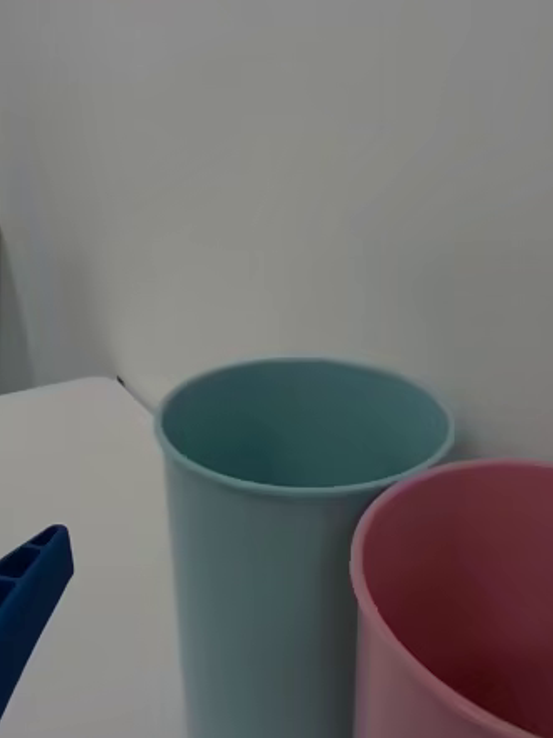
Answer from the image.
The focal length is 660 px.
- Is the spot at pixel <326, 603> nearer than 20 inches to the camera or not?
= yes
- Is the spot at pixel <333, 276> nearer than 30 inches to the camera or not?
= yes
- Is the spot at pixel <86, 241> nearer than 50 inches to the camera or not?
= yes
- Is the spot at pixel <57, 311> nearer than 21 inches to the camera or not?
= no
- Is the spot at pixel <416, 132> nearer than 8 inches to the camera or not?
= no
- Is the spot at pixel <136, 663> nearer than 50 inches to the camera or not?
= yes
